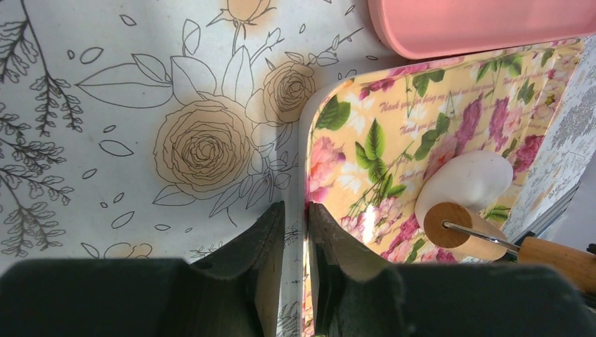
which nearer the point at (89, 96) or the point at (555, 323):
the point at (555, 323)
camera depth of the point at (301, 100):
0.132 meters
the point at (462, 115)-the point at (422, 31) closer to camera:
the point at (422, 31)
